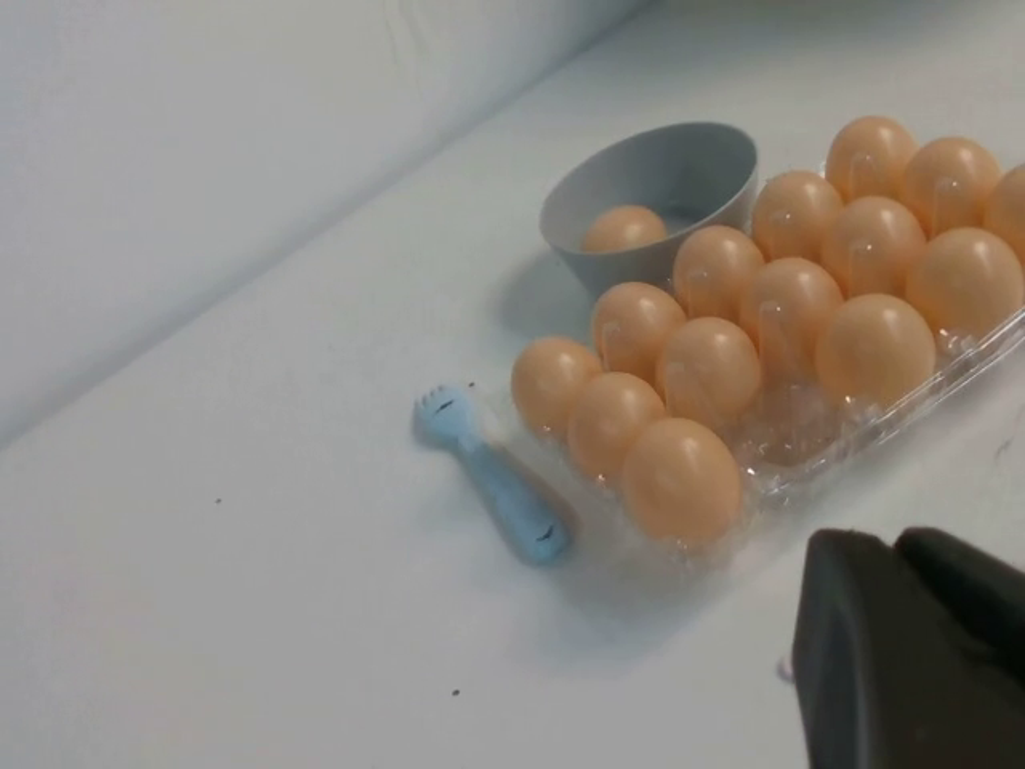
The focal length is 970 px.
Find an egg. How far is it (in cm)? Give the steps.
Location: (681, 487)
Edge pixels: (623, 468), (742, 495)
Span in pixels = sqrt((742 - 623)^2 + (495 - 468)^2) = 122 px
Physical span ≈ 4.2 cm
Distance = focal length * physical span / span in pixels = 970 * 4.2 / 122 = 33.4 cm
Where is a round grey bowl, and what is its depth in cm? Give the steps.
Location: (692, 172)
Edge pixels: (569, 265), (745, 133)
Span in pixels = sqrt((745 - 569)^2 + (265 - 133)^2) = 220 px
Physical span ≈ 12.1 cm
Distance = focal length * physical span / span in pixels = 970 * 12.1 / 220 = 53.4 cm
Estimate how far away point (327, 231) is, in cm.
78.1
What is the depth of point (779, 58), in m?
0.698
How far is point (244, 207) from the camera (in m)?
0.743
